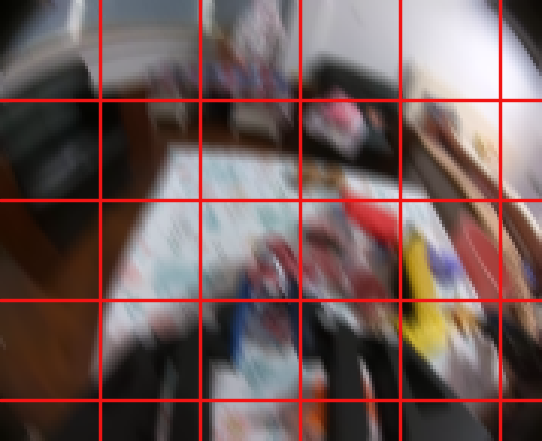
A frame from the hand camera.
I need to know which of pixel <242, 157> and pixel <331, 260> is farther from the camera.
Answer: I'd go with pixel <242, 157>.
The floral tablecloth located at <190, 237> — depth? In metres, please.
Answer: I'd say 0.209 m.
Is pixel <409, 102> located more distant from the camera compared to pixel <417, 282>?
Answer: yes
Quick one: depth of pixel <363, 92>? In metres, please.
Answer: That's 1.354 m.
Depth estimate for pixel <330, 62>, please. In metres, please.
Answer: I'd estimate 1.353 m.
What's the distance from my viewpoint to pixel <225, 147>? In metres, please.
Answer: Pixel <225, 147> sits about 1.416 m away.
